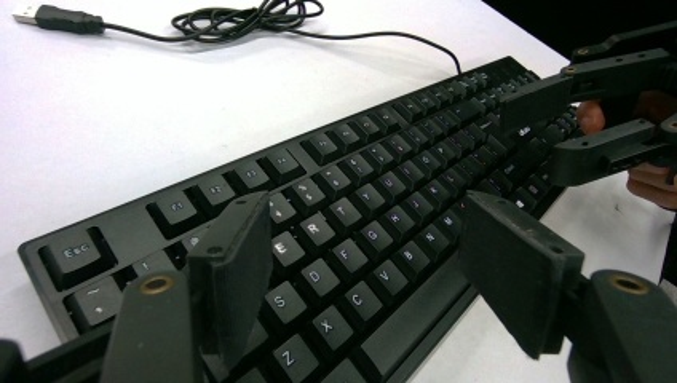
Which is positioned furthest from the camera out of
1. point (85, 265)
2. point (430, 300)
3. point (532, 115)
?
point (532, 115)

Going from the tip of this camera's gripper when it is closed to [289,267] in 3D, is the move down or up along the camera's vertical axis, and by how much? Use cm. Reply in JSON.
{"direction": "down", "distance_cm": 2.6}

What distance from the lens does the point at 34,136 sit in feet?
0.558

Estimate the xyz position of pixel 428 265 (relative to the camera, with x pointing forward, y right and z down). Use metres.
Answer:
(0.173, 0.046, 0.037)

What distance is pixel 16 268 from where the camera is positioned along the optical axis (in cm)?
13.4

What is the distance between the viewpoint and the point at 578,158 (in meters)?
0.155

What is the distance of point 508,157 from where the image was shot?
0.260m

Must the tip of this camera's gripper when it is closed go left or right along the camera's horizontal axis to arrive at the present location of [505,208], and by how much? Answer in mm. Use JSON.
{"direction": "right", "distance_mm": 30}

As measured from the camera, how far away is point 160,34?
0.249 meters

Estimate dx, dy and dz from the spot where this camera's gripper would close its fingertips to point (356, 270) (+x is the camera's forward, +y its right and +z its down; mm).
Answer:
(44, -2, 29)

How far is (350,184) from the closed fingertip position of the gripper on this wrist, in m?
0.074

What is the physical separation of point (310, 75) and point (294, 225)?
15.3 centimetres

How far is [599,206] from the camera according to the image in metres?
0.287

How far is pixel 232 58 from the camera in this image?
25.7cm

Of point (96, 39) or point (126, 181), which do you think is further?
point (96, 39)

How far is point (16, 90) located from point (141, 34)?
8.1cm

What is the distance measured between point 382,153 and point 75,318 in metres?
0.162

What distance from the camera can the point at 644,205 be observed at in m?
0.311

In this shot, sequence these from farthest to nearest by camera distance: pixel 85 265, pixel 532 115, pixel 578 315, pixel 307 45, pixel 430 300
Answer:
1. pixel 307 45
2. pixel 532 115
3. pixel 430 300
4. pixel 85 265
5. pixel 578 315

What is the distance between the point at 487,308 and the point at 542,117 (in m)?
0.116

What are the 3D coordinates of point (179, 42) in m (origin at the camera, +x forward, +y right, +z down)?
(0.249, -0.114, -0.108)

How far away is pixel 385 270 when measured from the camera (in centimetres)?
16.1

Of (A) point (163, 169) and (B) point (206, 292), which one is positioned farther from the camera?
(A) point (163, 169)

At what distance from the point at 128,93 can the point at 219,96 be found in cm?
5.2

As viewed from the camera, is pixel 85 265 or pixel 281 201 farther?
pixel 281 201

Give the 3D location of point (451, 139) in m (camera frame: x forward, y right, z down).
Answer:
(0.241, 0.080, -0.036)

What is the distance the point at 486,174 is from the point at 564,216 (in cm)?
8.4
